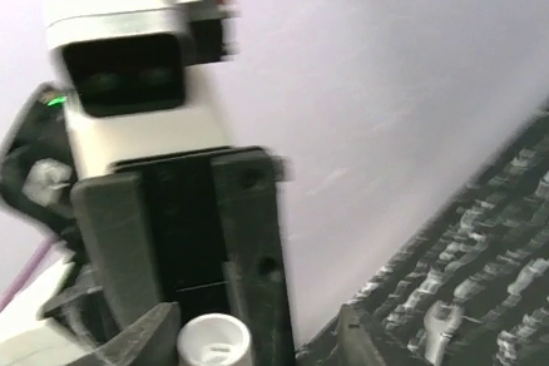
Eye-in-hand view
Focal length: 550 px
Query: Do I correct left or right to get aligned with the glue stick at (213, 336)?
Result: left
